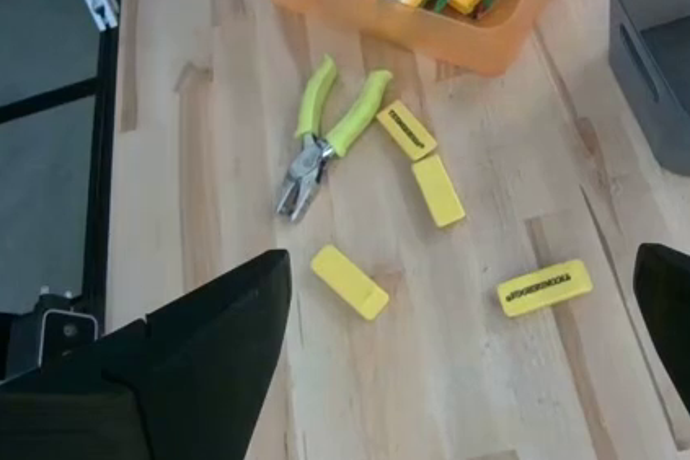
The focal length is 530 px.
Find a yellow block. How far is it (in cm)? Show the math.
Pixel: (367, 297)
Opposite edges: (318, 254), (380, 310)
Size in pixels = √((380 - 318)² + (310 - 254)²) = 84 px
Actual size ≈ 5.8 cm
Distance from the camera = focal length × actual size / size in pixels = 530 × 5.8 / 84 = 36.6 cm
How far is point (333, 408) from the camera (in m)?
0.34
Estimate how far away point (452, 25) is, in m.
0.36
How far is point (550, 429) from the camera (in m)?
0.31
